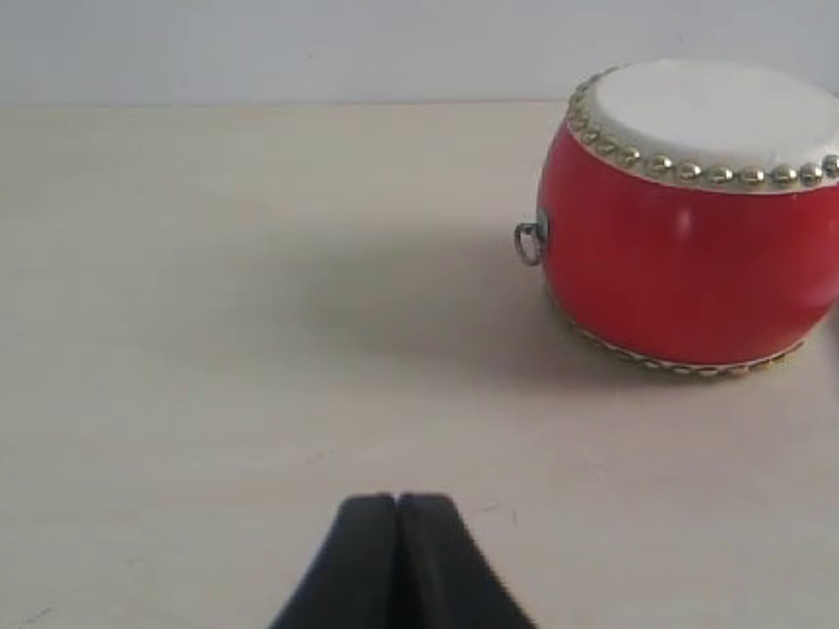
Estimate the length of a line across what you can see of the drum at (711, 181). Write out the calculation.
Actual size ≈ 14.0 cm
Opposite edges: (639, 360), (757, 68)
Size in pixels = √((757 - 639)² + (360 - 68)²) = 315 px
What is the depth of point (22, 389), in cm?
40.6
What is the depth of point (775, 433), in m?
0.39
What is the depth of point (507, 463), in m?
0.38
